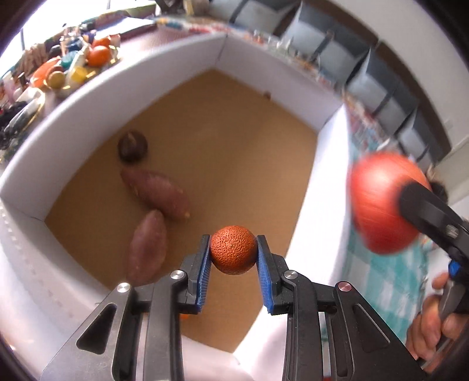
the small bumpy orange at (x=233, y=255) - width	1.1 inches
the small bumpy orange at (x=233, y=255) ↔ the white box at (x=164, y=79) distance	11.1 inches
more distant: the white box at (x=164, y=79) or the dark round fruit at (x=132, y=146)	the white box
